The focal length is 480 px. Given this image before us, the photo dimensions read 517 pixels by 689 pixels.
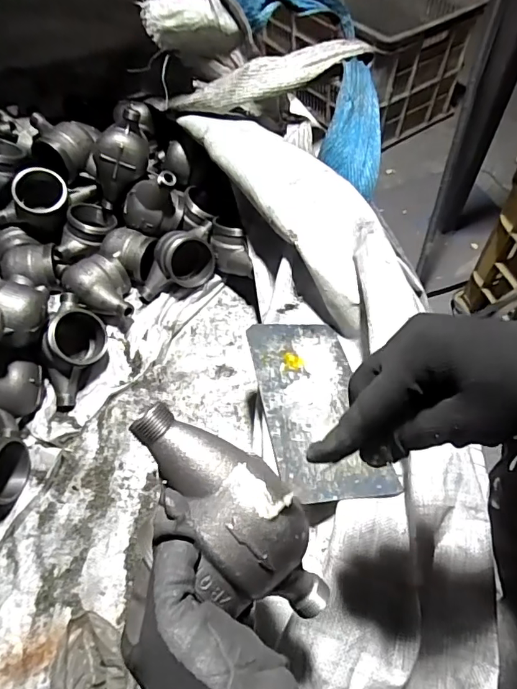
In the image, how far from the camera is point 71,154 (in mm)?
768

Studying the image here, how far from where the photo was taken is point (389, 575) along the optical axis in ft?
1.36

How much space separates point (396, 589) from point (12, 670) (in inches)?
16.14

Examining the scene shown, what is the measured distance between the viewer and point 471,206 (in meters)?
1.05

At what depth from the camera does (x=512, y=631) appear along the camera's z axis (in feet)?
2.00

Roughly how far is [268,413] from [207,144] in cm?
44.3

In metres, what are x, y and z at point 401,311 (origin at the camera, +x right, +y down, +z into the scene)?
(0.155, -0.035, 0.521)

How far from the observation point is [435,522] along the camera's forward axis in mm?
415

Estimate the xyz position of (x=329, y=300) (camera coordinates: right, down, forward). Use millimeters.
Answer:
(88, -55, 599)

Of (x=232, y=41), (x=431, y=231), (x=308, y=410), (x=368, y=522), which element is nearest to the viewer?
(x=368, y=522)

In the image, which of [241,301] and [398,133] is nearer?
[241,301]

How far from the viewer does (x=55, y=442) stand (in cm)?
63.1

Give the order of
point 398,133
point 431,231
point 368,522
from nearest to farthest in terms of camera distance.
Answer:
point 368,522 < point 431,231 < point 398,133

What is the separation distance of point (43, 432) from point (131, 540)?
0.19 meters

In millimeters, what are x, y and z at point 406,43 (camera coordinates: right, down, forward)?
(303, -617, 984)

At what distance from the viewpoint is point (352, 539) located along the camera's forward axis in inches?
16.61

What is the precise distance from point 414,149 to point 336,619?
113.6 cm

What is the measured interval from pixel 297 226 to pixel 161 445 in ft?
1.31

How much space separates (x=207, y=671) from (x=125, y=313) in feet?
1.86

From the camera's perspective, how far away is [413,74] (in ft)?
3.52

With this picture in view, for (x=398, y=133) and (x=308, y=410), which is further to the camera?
(x=398, y=133)

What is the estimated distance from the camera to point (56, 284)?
2.499 ft
